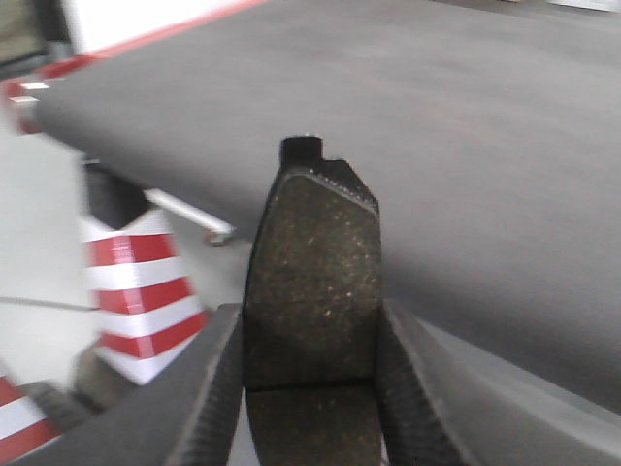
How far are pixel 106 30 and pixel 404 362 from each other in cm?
154.6

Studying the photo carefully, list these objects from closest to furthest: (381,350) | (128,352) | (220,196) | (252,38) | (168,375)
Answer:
(168,375) → (381,350) → (220,196) → (252,38) → (128,352)

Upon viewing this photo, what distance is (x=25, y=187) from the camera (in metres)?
1.94

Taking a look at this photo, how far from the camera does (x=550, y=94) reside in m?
0.84

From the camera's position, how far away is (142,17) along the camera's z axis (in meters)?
1.28

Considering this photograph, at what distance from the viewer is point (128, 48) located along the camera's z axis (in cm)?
94.5

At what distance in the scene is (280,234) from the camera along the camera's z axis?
0.394 ft

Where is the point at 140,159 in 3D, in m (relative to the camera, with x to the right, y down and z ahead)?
(-0.249, -0.086, 0.705)

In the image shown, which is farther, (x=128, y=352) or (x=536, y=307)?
(x=128, y=352)

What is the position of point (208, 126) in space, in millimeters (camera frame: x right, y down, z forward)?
(-153, -137, 721)

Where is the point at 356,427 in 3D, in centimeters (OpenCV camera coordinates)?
(1.1, 5.2, 11.9)

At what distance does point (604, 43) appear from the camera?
1.01 meters

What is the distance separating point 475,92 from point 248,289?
797 millimetres

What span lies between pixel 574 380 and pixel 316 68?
2.169 ft

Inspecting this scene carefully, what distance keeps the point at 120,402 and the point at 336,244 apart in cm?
6.0

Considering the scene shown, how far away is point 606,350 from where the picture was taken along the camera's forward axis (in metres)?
0.44

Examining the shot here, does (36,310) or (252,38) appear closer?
(252,38)

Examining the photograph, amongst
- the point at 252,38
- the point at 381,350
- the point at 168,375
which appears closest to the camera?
the point at 168,375

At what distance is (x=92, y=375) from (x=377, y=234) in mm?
1326

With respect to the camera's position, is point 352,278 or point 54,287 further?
point 54,287

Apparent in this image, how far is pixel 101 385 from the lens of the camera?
1.22 m

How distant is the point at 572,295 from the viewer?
0.48 metres

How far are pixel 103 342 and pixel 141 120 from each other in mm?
688
